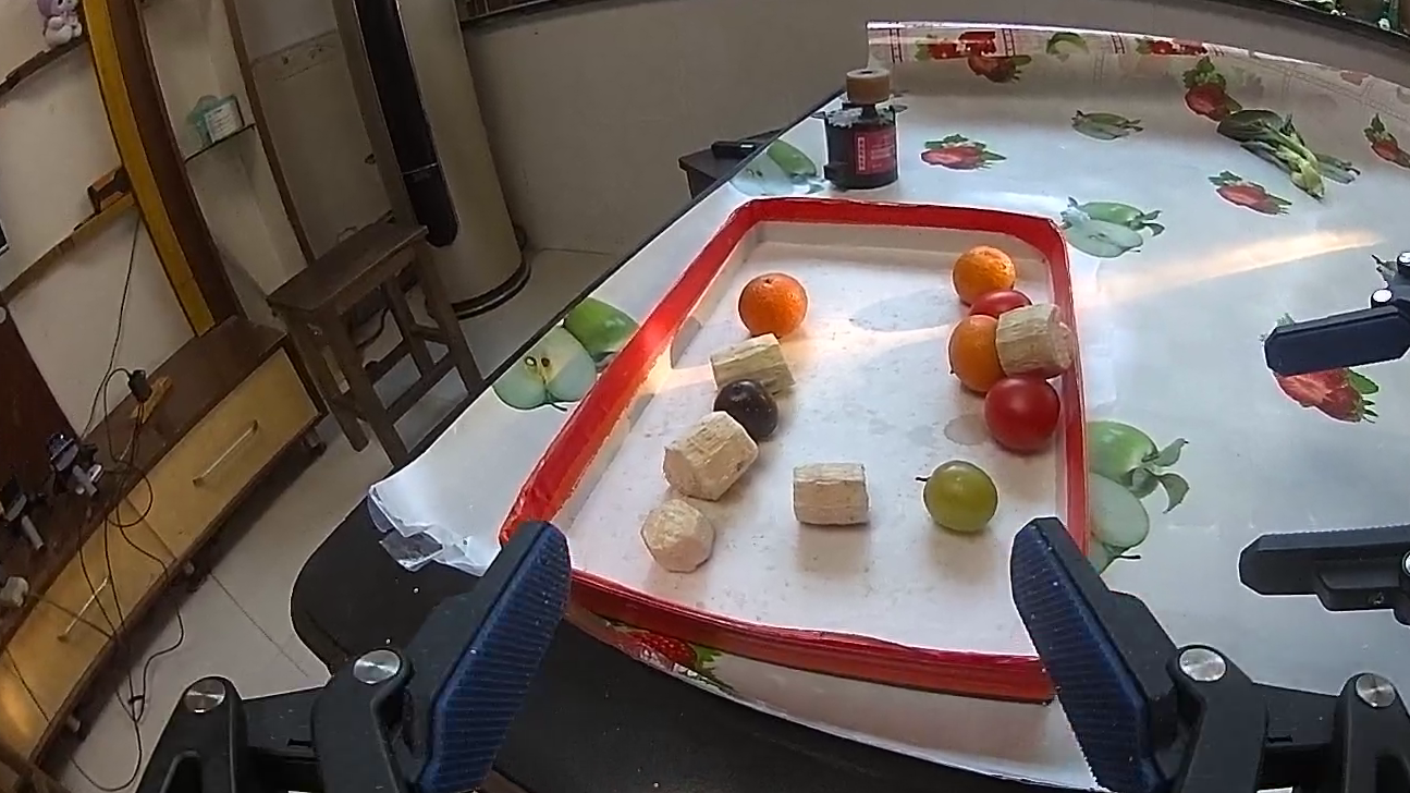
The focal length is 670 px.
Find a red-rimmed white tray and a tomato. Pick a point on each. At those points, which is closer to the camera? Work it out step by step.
Red-rimmed white tray: pixel (897, 597), depth: about 22.5 cm
Tomato: pixel (1025, 405), depth: about 26.5 cm
Compare the depths: 22.5 < 26.5
Closer to the camera: red-rimmed white tray
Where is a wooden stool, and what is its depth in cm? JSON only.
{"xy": [371, 258], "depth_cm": 130.2}
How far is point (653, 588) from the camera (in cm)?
23.6
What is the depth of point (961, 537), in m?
0.24
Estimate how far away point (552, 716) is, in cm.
18.9
